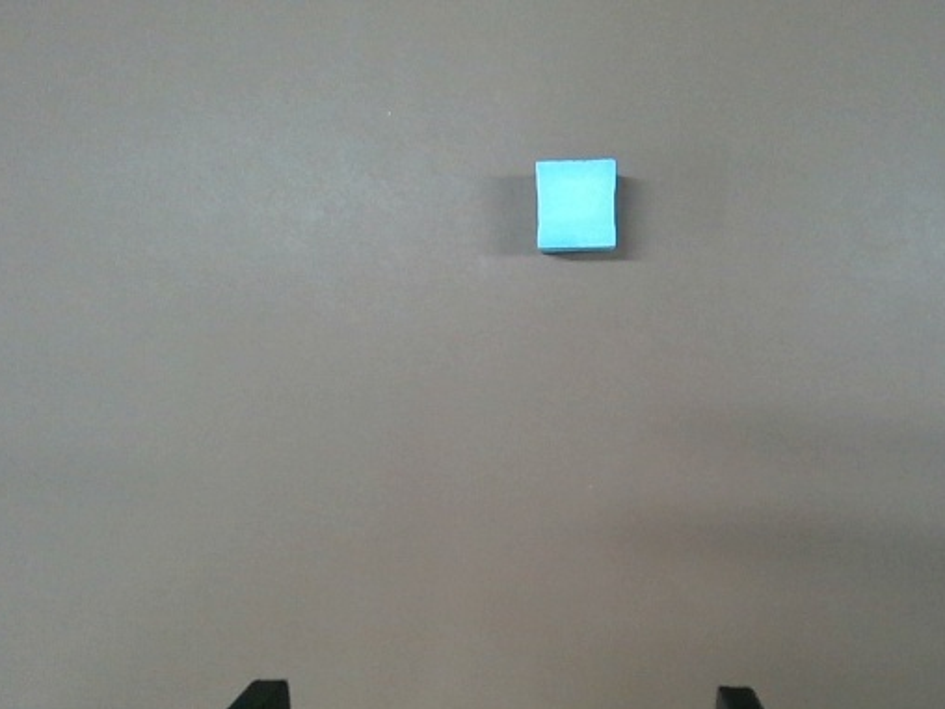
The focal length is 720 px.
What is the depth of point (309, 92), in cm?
57.0
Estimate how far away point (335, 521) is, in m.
0.645
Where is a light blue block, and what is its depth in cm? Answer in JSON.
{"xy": [573, 190], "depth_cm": 52.6}
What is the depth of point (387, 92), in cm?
56.9
